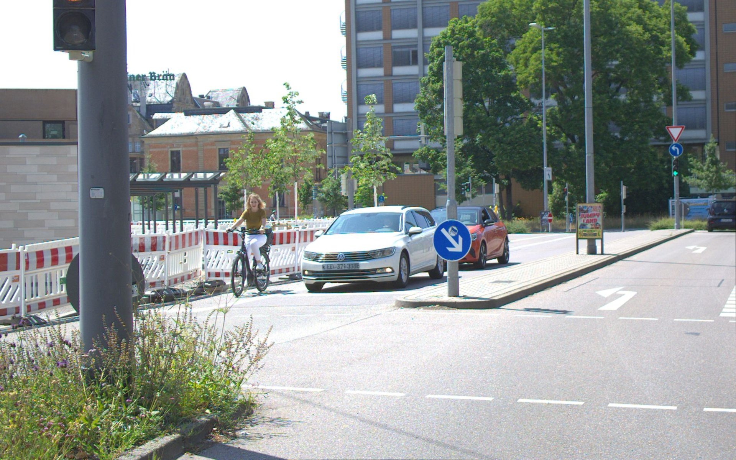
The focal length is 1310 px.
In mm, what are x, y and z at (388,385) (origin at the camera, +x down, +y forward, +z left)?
(1337, 11071, -196)

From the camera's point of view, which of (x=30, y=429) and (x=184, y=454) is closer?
(x=30, y=429)

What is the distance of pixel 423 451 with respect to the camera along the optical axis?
8.20 metres

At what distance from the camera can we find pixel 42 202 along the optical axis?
26414 millimetres

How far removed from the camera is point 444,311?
59.8 ft

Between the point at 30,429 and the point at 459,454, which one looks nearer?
the point at 30,429

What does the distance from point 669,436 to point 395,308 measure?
10400 mm

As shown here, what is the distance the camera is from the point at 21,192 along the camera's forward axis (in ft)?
86.3

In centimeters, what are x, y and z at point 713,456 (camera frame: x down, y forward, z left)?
(141, 803, -213)

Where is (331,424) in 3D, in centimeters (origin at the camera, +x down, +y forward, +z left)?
(137, 907, 24)

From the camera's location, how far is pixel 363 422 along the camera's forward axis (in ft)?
30.3

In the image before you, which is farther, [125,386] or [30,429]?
[125,386]

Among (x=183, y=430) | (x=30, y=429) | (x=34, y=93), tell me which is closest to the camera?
(x=30, y=429)

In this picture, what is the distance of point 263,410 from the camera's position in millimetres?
9666

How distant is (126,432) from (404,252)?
1557cm

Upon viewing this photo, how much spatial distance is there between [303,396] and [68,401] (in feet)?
10.7

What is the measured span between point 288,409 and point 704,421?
299 centimetres

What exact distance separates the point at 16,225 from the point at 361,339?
13445 mm

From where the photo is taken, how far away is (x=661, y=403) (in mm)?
10070

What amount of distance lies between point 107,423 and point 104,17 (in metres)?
2.60

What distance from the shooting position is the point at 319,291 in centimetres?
2386

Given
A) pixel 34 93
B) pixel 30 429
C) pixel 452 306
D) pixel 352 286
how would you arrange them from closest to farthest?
pixel 30 429 < pixel 452 306 < pixel 352 286 < pixel 34 93

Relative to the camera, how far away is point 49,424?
6.77 meters
